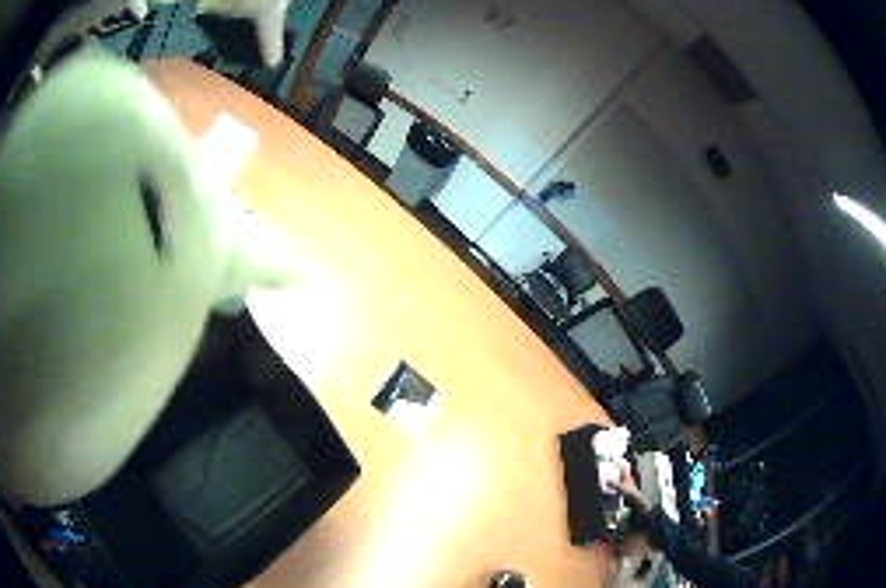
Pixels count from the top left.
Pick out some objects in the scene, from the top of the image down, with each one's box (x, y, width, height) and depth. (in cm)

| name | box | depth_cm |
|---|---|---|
| black office chair | [522, 248, 77, 78] | 240.8 |
| black office chair | [623, 287, 60, 67] | 89.2 |

